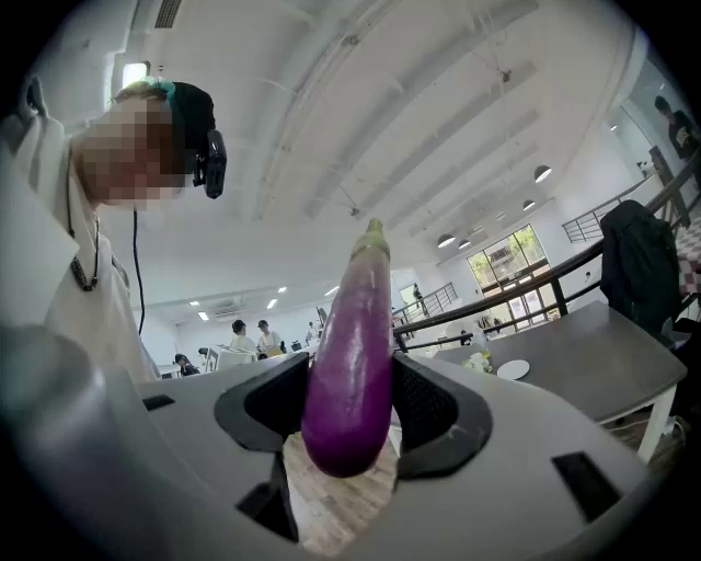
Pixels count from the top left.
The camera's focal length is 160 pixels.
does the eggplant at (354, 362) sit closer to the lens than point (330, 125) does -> Yep
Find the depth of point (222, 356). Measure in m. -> 0.184 metres
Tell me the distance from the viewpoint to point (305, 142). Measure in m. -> 1.927 metres
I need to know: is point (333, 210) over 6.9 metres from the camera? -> Nope
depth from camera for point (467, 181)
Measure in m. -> 3.753 metres
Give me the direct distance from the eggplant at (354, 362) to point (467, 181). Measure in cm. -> 560.2 centimetres
